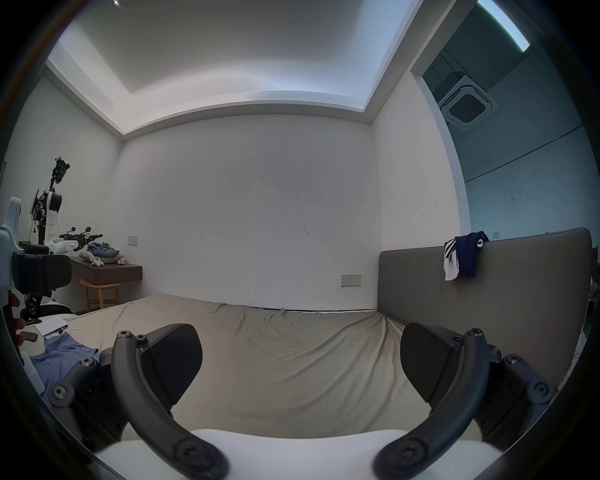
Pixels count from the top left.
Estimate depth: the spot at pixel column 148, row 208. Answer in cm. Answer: 135.7
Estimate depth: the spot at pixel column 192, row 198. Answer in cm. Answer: 139.8
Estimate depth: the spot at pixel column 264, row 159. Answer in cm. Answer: 146.7
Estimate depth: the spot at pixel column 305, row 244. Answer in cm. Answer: 142.5
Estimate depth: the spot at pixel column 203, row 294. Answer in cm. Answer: 133.6
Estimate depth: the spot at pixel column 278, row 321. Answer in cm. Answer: 108.0
